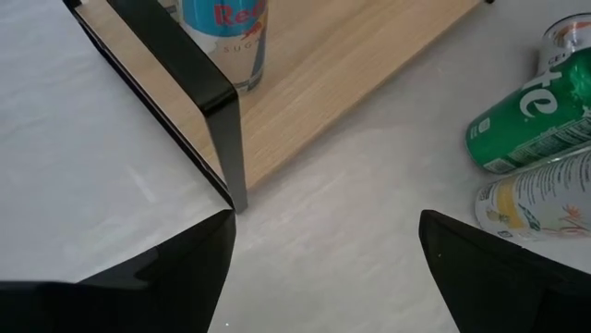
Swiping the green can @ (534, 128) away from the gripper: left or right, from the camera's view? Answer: Right.
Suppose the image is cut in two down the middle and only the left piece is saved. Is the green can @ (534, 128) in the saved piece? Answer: No.
